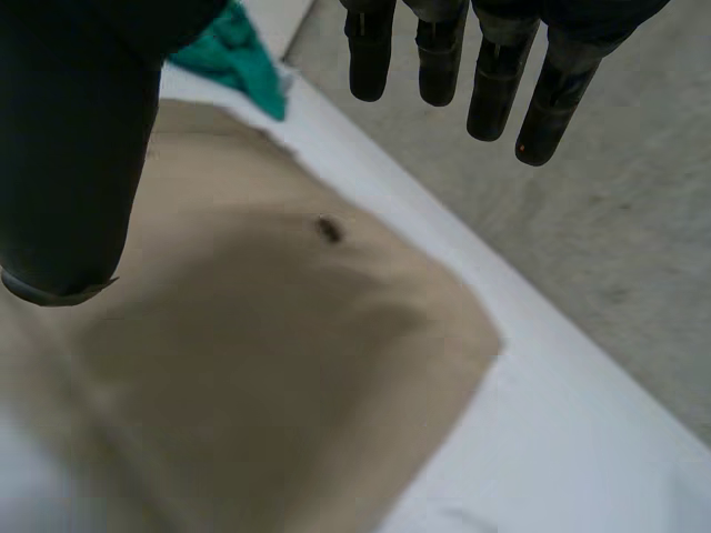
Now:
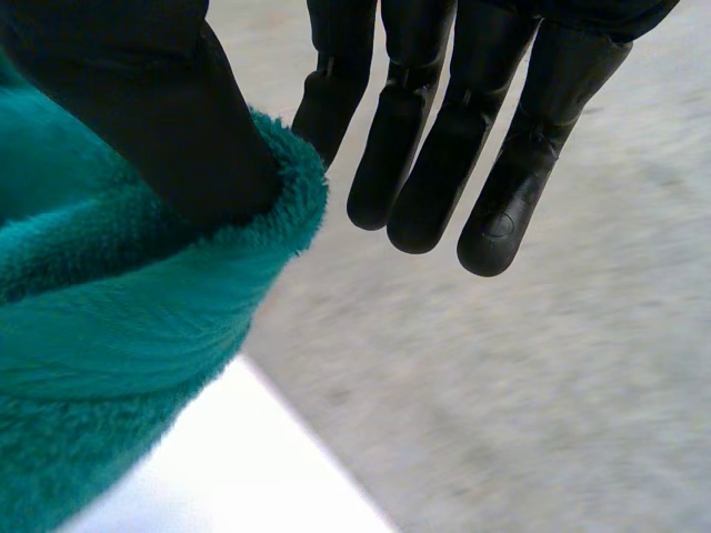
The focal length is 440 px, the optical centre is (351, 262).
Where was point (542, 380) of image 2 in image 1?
out of view
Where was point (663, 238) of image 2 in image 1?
out of view
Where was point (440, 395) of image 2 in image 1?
out of view
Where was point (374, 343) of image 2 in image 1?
[660, 238]
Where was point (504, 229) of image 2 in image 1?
moved
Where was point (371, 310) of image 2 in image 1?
[655, 204]
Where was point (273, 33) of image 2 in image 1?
out of view
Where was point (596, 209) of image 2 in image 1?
out of view
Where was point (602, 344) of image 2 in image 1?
out of view
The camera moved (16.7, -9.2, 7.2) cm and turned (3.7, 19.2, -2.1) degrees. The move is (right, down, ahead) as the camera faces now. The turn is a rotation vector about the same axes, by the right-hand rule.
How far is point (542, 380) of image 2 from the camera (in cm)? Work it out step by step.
Match in image 1: out of view, so can't triangulate
Estimated depth: about 55.2 cm
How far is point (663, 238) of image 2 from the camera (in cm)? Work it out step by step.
Match in image 1: out of view, so can't triangulate
Estimated depth: about 52.1 cm
